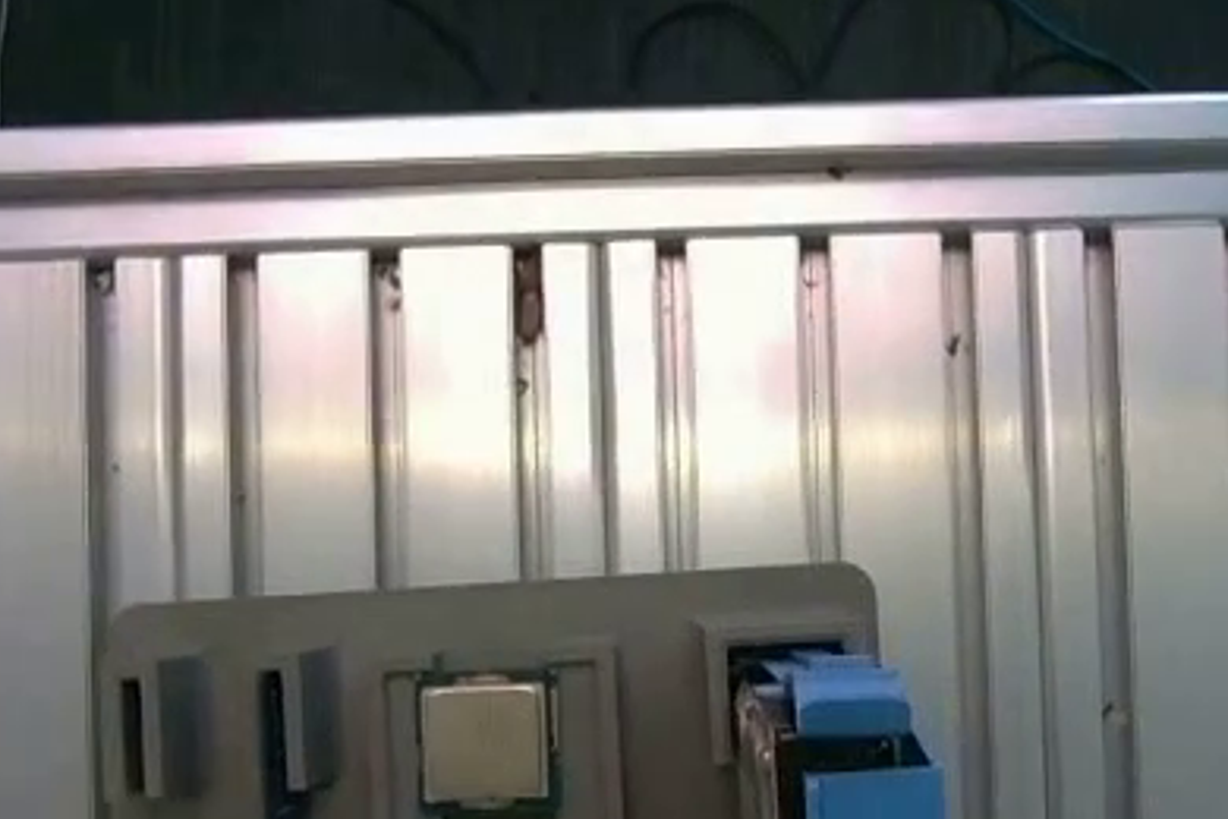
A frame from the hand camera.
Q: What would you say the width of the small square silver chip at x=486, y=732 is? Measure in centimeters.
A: About 3.3 centimeters.
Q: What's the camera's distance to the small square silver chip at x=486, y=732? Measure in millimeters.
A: About 322 millimeters from the camera.
